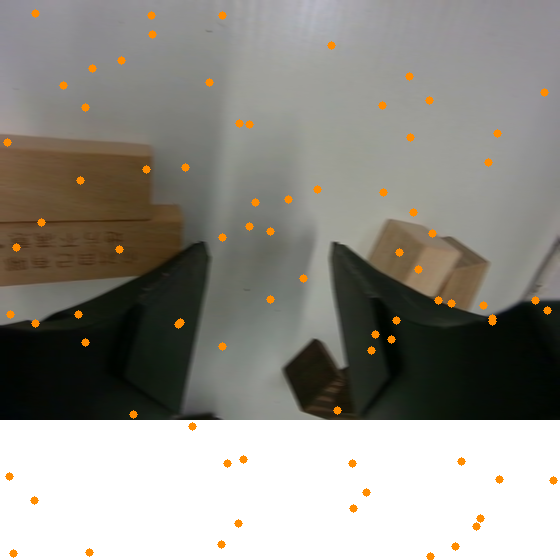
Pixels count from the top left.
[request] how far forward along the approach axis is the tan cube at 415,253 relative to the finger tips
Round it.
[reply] Counting only the direction the gripper points, the tan cube at 415,253 is ahead of the jaw tips by 1 cm.
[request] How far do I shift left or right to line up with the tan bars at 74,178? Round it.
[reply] The off-center distance of the tan bars at 74,178 from the gripper centerline is 6 cm left.
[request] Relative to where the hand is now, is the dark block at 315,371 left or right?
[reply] Measured against the claw, the dark block at 315,371 lies right.
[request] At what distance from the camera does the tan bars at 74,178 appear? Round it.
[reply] The tan bars at 74,178 are at a depth of 11 cm.
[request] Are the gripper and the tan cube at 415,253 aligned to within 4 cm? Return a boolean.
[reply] false
